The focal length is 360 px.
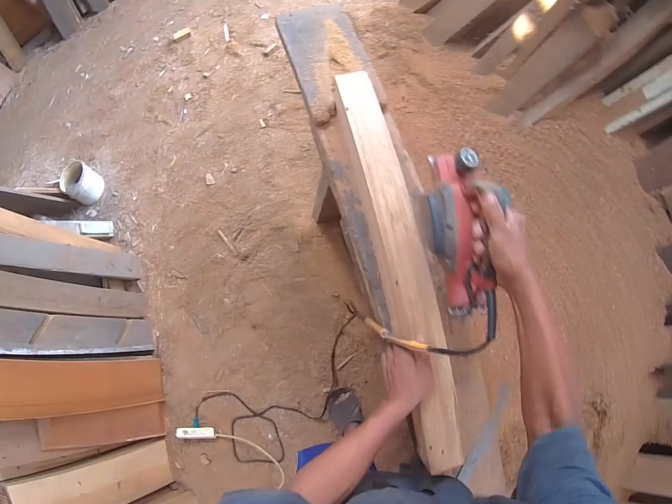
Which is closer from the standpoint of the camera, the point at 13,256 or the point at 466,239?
the point at 466,239

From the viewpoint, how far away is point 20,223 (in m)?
0.873

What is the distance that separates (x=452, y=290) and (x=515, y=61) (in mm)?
1020

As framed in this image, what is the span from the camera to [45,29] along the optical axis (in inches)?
67.58

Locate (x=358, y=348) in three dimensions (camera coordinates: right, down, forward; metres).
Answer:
(0.089, 0.371, 1.348)

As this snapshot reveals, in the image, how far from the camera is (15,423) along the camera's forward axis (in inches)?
25.04

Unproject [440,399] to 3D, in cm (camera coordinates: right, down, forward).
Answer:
(18.5, 25.8, 57.0)

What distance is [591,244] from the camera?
2.799 ft

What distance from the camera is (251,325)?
4.571 feet

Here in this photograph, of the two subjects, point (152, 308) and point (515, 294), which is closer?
point (515, 294)

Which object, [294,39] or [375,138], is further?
[294,39]

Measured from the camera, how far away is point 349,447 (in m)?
0.461

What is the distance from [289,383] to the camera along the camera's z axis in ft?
4.377

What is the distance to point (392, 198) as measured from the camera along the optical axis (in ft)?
2.101

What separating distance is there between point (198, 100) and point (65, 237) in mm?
955

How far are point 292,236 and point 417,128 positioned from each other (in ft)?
2.336

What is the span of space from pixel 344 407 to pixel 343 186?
908mm

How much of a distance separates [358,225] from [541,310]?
43.0 centimetres

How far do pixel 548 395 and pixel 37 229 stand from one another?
4.978 ft

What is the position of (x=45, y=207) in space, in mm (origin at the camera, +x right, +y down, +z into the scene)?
(-1419, -191, 1323)

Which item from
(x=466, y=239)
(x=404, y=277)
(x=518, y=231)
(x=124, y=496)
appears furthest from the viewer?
(x=124, y=496)

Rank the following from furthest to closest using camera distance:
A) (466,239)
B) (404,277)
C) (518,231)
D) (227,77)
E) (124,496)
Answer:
1. (227,77)
2. (124,496)
3. (404,277)
4. (466,239)
5. (518,231)

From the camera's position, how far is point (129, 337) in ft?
3.976
